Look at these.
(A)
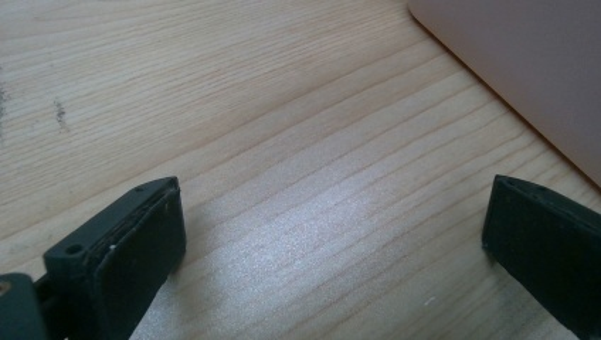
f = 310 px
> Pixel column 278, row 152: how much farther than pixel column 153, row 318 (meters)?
0.025 metres
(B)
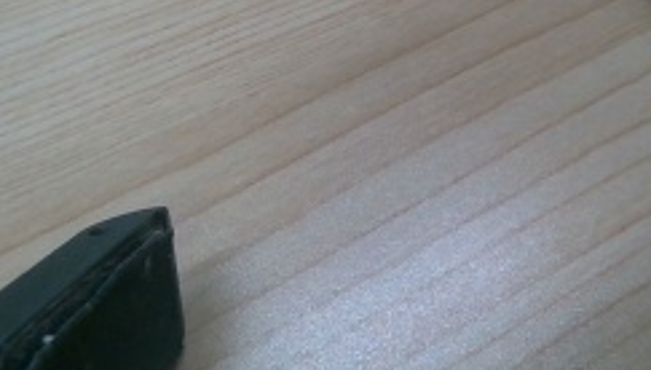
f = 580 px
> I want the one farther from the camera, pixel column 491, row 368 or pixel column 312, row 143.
pixel column 312, row 143
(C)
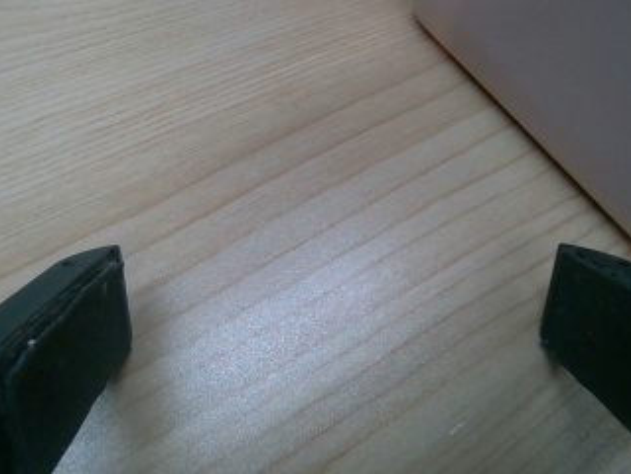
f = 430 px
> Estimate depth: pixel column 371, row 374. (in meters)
0.101 metres
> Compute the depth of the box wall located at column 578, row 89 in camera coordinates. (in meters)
0.116 metres
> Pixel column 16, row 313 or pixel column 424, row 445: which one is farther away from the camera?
pixel column 424, row 445
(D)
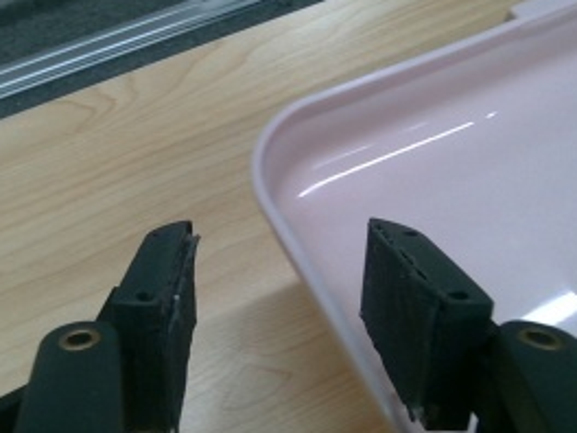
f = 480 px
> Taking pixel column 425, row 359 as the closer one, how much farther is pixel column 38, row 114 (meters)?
0.169 metres
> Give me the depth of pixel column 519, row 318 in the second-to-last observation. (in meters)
0.110 metres
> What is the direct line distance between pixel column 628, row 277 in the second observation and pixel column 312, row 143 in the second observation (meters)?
0.067 metres
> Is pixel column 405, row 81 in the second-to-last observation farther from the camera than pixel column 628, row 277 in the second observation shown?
yep
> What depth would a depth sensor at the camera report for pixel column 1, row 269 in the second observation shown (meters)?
0.116 metres
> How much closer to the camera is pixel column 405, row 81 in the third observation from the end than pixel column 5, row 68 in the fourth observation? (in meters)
0.882 metres
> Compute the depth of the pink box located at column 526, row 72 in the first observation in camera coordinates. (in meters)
0.112 metres
